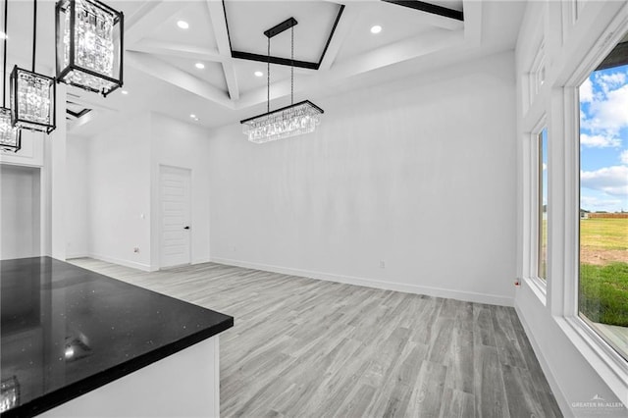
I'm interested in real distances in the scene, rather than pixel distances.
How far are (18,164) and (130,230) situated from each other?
2.92 meters

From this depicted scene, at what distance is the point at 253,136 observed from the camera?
158 inches

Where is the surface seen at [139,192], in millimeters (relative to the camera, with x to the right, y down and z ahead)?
(-3738, -347, 5887)

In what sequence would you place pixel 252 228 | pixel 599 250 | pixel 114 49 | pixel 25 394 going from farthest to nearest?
pixel 252 228
pixel 599 250
pixel 114 49
pixel 25 394

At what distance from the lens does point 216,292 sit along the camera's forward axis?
421 centimetres

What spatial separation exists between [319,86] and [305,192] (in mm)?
1879

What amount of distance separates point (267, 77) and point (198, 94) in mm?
1259

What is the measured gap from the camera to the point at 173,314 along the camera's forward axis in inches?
39.7

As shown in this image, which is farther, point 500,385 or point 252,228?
point 252,228

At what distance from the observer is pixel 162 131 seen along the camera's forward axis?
5.85m

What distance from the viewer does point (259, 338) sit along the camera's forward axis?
2699 millimetres

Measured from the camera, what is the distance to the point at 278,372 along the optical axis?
2.13 metres

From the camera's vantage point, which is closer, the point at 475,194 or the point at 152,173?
the point at 475,194

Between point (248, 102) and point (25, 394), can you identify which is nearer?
point (25, 394)

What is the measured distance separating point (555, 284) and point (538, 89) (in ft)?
6.58

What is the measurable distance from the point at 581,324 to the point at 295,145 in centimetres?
462

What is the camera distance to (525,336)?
2.71m

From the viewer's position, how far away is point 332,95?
4949 millimetres

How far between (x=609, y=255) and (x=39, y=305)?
9.33ft

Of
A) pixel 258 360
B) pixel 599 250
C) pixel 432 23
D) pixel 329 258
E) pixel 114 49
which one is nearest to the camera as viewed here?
pixel 114 49

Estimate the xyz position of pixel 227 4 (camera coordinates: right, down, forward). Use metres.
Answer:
(-1.00, -2.35, 3.15)

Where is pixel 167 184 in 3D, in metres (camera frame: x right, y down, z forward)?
(-3.23, -0.53, 6.04)

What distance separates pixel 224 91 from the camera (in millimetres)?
5387
